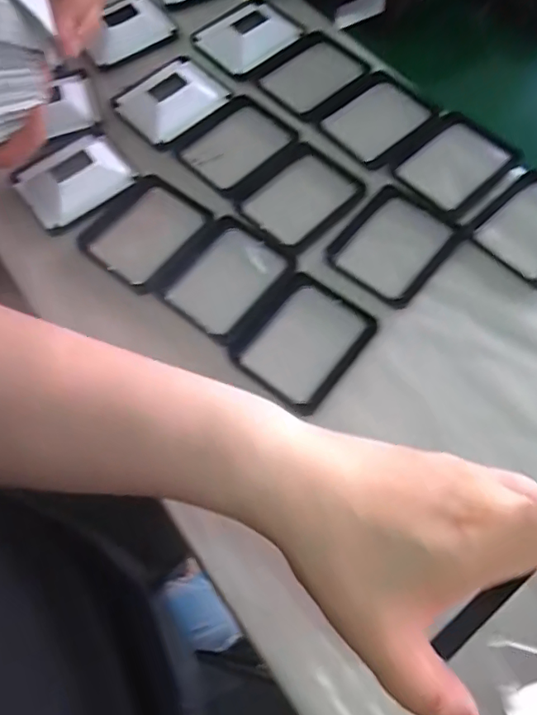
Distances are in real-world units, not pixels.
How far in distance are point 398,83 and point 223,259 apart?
0.216 m

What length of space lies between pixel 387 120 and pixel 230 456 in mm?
329

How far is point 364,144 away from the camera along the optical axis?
0.403 metres

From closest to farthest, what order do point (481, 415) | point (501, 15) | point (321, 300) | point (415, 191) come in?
1. point (481, 415)
2. point (321, 300)
3. point (415, 191)
4. point (501, 15)

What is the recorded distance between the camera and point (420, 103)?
1.377 ft

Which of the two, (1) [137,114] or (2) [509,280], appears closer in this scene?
(2) [509,280]

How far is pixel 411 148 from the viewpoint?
0.403 m

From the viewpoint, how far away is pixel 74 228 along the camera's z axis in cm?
37.8

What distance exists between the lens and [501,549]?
176 mm

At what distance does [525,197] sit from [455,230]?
6.1 centimetres

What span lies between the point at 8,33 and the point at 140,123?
0.113 metres

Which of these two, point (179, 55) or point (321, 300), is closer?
point (321, 300)

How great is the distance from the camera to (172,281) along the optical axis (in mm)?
357

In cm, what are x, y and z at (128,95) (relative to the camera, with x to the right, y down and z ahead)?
(-11.4, -21.3, 42.9)

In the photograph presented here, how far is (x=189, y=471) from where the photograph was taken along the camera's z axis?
0.200 metres

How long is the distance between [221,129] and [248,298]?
158 mm

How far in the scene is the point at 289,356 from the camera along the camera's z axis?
331mm

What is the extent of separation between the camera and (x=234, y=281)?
35.5 cm

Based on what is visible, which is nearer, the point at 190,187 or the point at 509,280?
the point at 509,280

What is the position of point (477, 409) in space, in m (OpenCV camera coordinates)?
(0.124, 0.031, 0.313)

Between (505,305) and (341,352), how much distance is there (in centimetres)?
11.1

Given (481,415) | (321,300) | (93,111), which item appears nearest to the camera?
(481,415)

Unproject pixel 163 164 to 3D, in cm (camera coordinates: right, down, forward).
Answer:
(-8.0, -14.6, 40.0)
